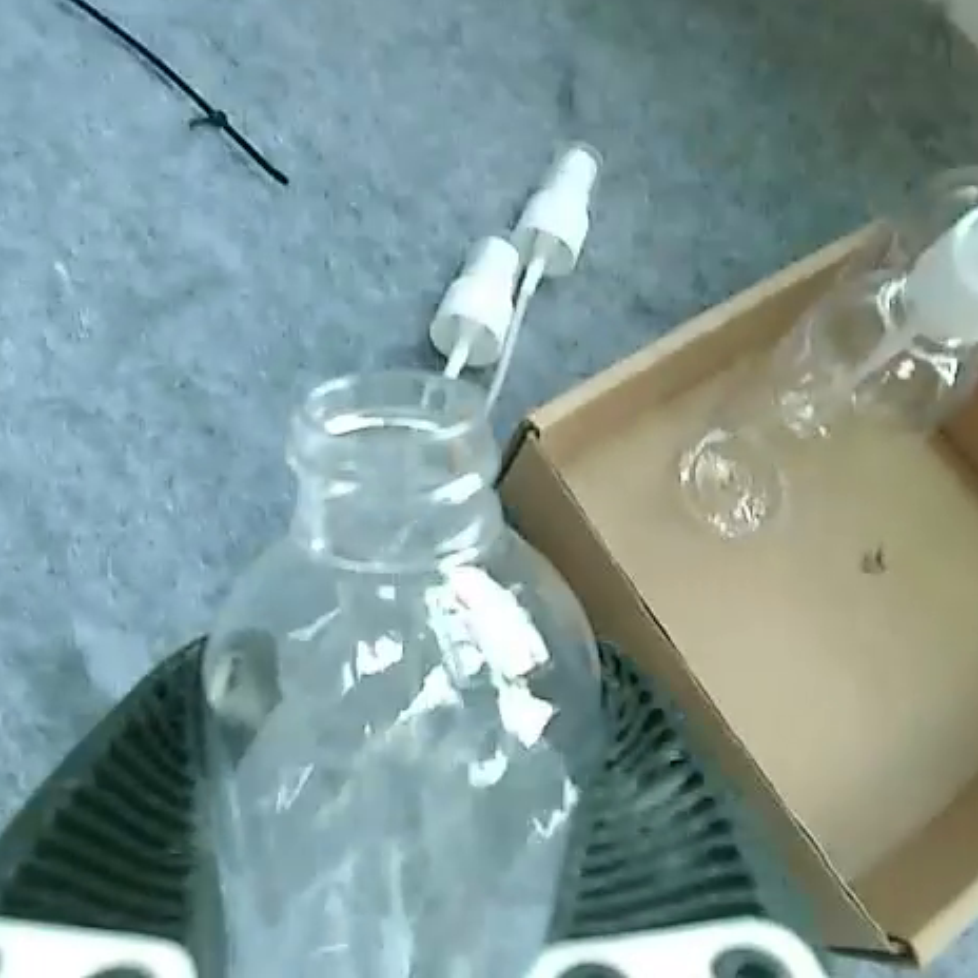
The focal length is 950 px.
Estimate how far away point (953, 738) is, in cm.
27.6
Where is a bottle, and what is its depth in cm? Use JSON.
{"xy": [884, 350], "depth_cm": 21.7}
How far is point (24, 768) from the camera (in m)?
0.23
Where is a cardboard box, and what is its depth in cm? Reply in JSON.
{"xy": [877, 660], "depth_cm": 28.2}
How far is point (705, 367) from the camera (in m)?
0.30
